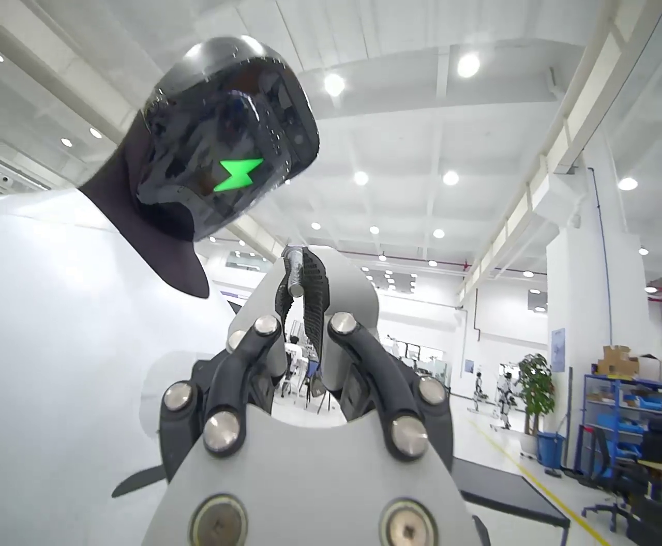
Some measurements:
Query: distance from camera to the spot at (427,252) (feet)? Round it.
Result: 27 ft
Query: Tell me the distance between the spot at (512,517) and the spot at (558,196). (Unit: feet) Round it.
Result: 18 ft
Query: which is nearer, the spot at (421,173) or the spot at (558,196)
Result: the spot at (558,196)
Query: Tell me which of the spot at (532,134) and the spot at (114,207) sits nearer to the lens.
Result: the spot at (114,207)
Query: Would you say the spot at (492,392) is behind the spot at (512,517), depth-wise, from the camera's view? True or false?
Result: true
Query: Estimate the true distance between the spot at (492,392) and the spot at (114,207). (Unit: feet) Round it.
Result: 31 ft
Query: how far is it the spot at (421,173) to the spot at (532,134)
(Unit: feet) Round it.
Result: 7 ft
